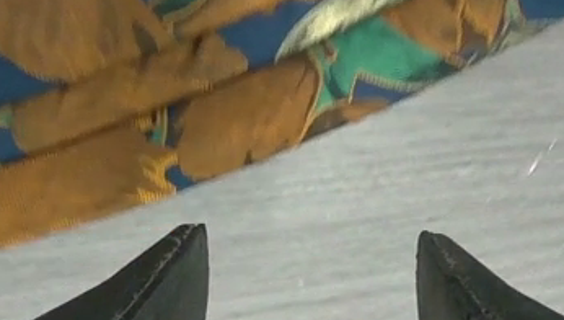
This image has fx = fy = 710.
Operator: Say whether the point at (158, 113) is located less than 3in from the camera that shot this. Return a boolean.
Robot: False
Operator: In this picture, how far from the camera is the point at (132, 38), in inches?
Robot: 7.1
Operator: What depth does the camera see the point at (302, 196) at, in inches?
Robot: 8.9
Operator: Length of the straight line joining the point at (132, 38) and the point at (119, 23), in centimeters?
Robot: 0.5
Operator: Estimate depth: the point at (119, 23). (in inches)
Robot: 7.0
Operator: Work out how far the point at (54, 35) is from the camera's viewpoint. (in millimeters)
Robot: 174
